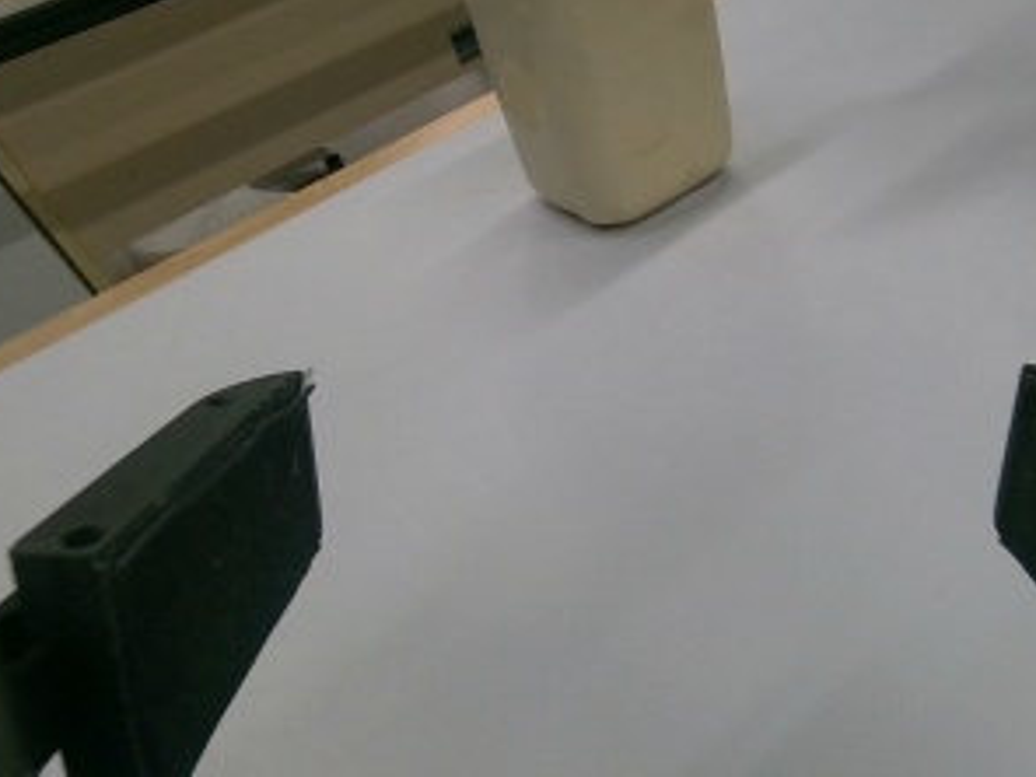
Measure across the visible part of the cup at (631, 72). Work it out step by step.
True size ≈ 9.1 cm
Edges: (499, 90), (718, 61)
Size in pixels = √((718 - 499)² + (90 - 61)²) = 221 px
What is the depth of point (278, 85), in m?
1.356
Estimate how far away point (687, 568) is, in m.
0.196
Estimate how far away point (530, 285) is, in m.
0.320
